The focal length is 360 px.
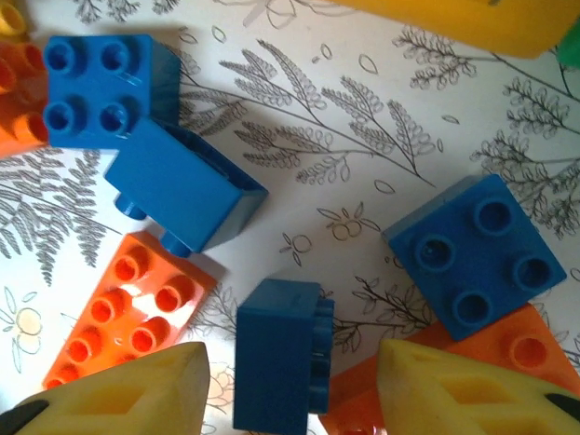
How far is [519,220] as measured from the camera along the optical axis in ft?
0.288

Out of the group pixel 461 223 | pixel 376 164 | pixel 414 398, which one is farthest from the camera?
pixel 376 164

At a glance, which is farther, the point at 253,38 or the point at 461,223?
the point at 253,38

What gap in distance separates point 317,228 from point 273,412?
0.053 metres

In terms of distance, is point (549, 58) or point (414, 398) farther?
point (549, 58)

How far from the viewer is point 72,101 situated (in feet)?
0.334

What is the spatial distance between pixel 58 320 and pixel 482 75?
163mm

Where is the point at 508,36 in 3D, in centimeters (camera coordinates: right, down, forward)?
(4.5, -3.7, 7.5)

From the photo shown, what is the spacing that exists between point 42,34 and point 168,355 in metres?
0.117

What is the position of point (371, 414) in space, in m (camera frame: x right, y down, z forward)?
(0.022, 0.053, 0.097)

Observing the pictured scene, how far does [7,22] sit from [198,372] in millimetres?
123

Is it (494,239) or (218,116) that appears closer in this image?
(494,239)

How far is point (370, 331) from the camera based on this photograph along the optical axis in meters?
0.114

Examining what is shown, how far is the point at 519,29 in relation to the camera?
73 mm

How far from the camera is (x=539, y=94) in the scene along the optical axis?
0.336ft

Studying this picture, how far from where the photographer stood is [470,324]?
0.286ft

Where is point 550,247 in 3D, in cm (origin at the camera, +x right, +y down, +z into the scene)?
(7.6, 0.9, 10.5)

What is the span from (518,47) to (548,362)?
74 mm

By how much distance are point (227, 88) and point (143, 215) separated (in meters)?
0.048

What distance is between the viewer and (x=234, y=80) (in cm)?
11.5

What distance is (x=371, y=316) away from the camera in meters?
0.114

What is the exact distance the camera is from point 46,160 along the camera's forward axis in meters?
0.127

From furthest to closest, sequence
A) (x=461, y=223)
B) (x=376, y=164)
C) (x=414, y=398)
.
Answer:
(x=376, y=164), (x=461, y=223), (x=414, y=398)
